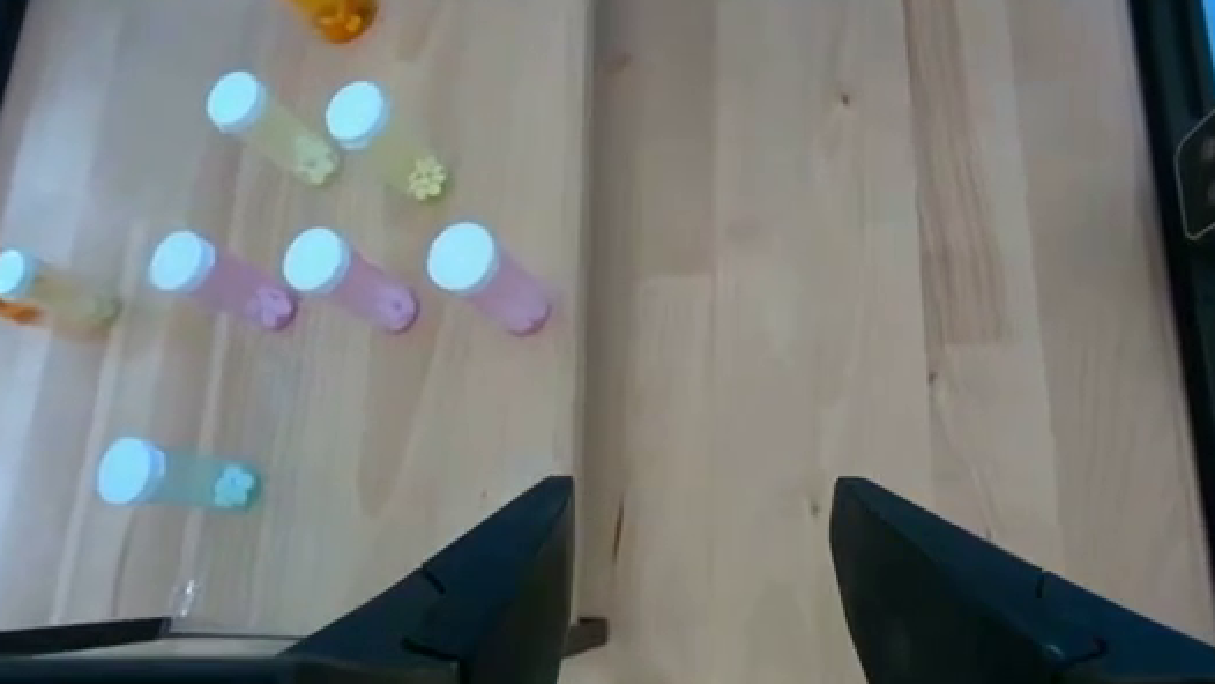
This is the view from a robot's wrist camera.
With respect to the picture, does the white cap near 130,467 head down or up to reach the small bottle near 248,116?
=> Up.
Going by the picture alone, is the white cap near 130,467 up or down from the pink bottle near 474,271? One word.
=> Down.
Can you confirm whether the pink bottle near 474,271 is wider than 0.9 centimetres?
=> Yes.
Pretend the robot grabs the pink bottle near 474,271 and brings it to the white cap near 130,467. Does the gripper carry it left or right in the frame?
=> Left.
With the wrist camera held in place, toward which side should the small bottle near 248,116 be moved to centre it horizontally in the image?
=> Right.
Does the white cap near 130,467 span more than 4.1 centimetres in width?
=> No.
